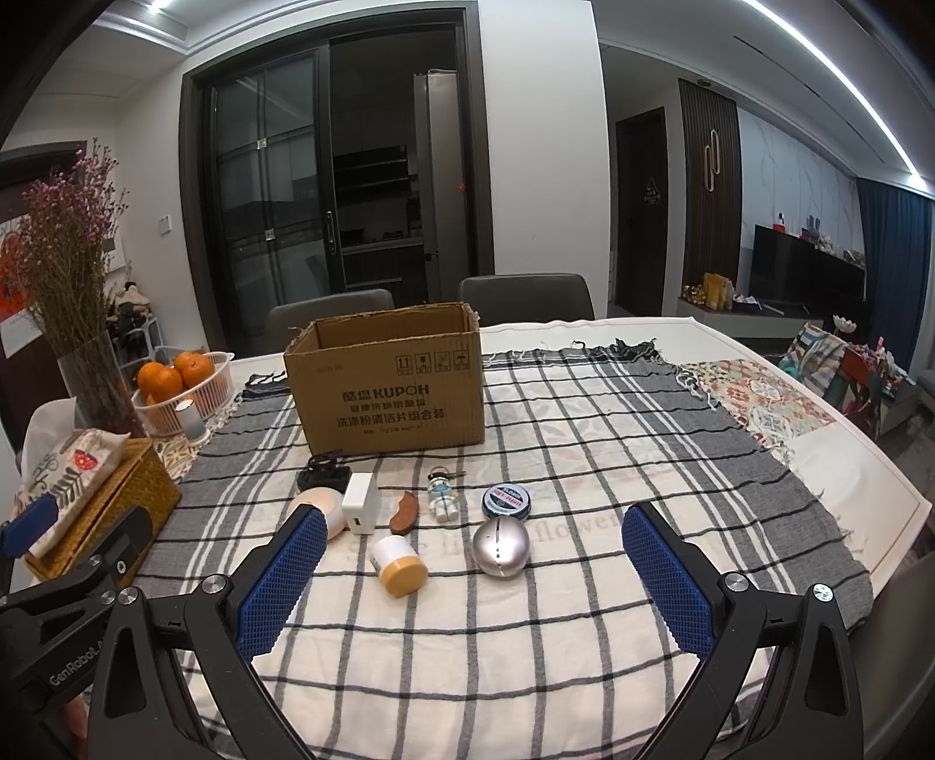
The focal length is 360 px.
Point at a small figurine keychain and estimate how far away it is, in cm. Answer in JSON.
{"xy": [442, 497], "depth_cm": 36.2}
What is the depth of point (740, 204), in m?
2.122
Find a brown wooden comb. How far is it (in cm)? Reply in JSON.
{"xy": [404, 511], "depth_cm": 35.7}
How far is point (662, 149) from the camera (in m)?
2.252
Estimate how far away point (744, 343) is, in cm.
234.5
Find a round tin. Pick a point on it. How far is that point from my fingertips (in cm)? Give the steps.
Where the fingertips would meet: at (476, 502), depth ≈ 12.9 cm
Round tin: at (507, 502), depth ≈ 35.1 cm
Forward = object depth − fingertip depth = 35.1 − 12.9 = 22.2 cm
Right of the fingertips ≈ 3.3 cm
Down from the fingertips ≈ 6.3 cm
Distance = √(forward² + right² + down²) = √(22.2² + 3.3² + 6.3²) = 23.3 cm
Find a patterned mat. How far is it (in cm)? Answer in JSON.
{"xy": [759, 397], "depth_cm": 52.3}
